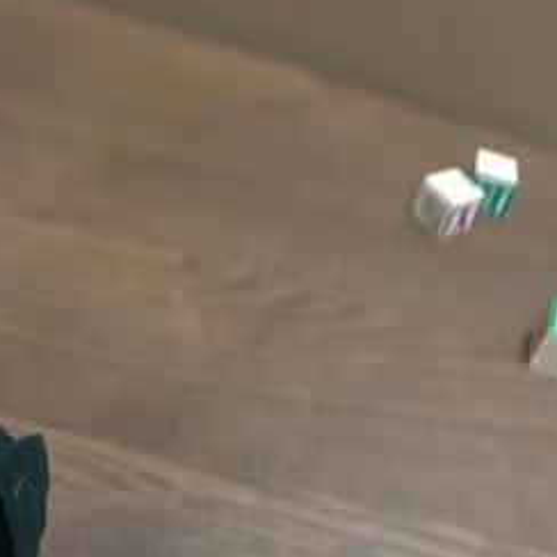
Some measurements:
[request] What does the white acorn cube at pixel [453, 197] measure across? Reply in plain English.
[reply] I'd say 4.3 cm.
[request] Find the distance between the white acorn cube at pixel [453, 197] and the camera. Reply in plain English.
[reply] Roughly 46.7 cm.
